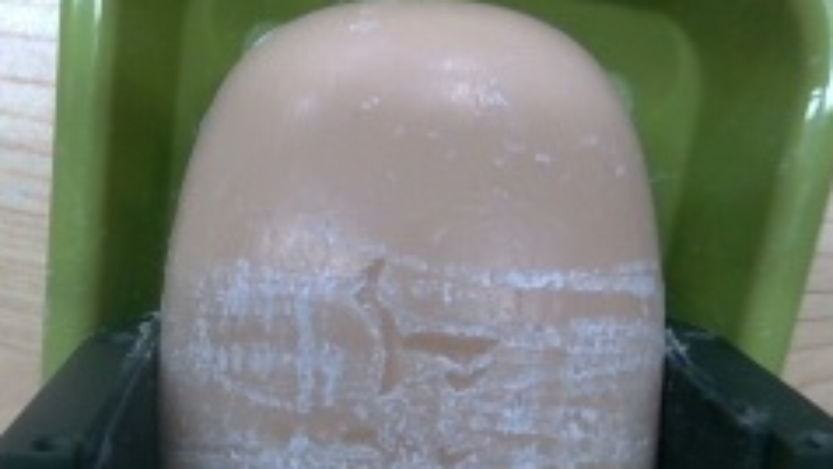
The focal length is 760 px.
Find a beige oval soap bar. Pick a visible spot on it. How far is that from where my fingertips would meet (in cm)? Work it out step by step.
Where the fingertips would meet: pixel (412, 390), depth ≈ 11.2 cm
Beige oval soap bar: pixel (411, 302), depth ≈ 7.0 cm
Ahead = object depth - fingertip depth = 7.0 - 11.2 = -4.2 cm
Right of the fingertips ≈ -0.3 cm
Down from the fingertips ≈ -1.0 cm
Distance = √(ahead² + right² + down²) = √((-4.2)² + (-0.3)² + (-1.0)²) = 4.3 cm
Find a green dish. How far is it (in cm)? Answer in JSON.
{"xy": [712, 12], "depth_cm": 10.3}
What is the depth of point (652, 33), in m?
0.11
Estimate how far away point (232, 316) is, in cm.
7.2
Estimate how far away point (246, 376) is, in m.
0.07
